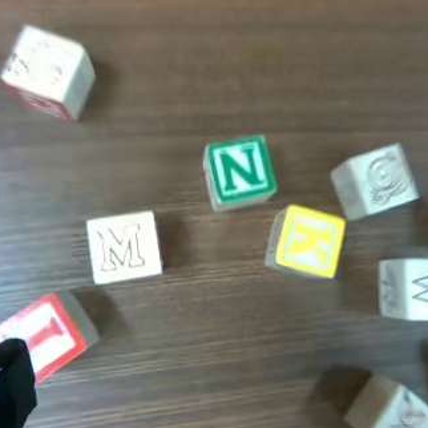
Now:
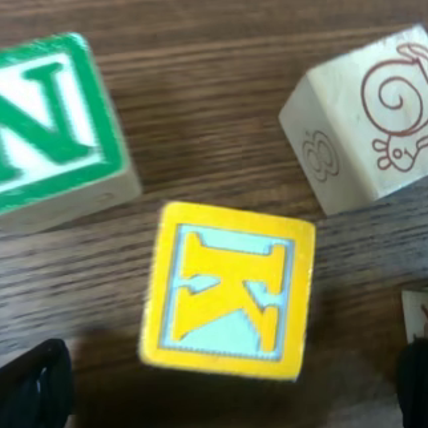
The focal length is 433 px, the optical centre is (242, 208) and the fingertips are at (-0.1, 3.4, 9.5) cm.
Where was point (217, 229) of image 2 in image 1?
[307, 217]
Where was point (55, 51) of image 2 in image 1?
[252, 142]
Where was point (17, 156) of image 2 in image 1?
[236, 181]
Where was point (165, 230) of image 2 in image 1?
[288, 215]
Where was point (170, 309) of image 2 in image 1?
[288, 244]
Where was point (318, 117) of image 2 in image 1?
[349, 178]
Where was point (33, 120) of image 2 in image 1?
[243, 168]
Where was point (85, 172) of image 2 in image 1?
[260, 189]
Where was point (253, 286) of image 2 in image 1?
[318, 241]
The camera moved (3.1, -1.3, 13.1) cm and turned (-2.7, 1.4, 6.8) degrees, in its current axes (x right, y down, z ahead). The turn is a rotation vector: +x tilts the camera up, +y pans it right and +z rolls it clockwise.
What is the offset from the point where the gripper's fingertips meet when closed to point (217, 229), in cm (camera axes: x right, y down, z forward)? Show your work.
Same point in image 1: (307, 217)
Lens distortion: small
Without the rotation = (307, 217) rotated by (2.7, -1.4, -6.8) degrees = (296, 190)
Disparity in x = 296 - 217 = 79 px
Pixels from centre = 296 - 242 = 54 px
Depth = (focal length × move right - pixels from centre × move ahead) / disparity = (433 × 3.1 - 54 × 13.1) / 79 = (1342.3 - 707.4) / 79 = 634.9 / 79 = 8.0 cm
Right of the camera = (x - centre x) × depth / focal length = (217 - 242) × 8.0 / 433 = -0.5 cm
Down from the camera = (y - centre y) × depth / focal length = (229 - 208) × 8.0 / 433 = 0.4 cm
Offset = (right, down, depth) - fingertips = (-0.5, 0.4, 8.0) - (-0.1, 3.4, 9.5) = (-0.4, -3.0, -1.5) cm
Between the fingers? no
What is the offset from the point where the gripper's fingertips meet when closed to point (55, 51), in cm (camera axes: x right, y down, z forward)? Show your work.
Same point in image 1: (252, 142)
Lens distortion: small
Without the rotation = (252, 142) rotated by (2.7, -1.4, -6.8) degrees = (232, 121)
Disparity in x = 232 - 55 = 177 px
Pixels from centre = 232 - 242 = -10 px
Depth = (focal length × move right - pixels from centre × move ahead) / disparity = (433 × 3.1 - (-10) × 13.1) / 177 = (1342.3 - (-131)) / 177 = 1473.3 / 177 = 8.3 cm
Right of the camera = (x - centre x) × depth / focal length = (55 - 242) × 8.3 / 433 = -3.6 cm
Down from the camera = (y - centre y) × depth / focal length = (51 - 208) × 8.3 / 433 = -3.0 cm
Offset = (right, down, depth) - fingertips = (-3.6, -3.0, 8.3) - (-0.1, 3.4, 9.5) = (-3.5, -6.4, -1.2) cm
Between the fingers? no
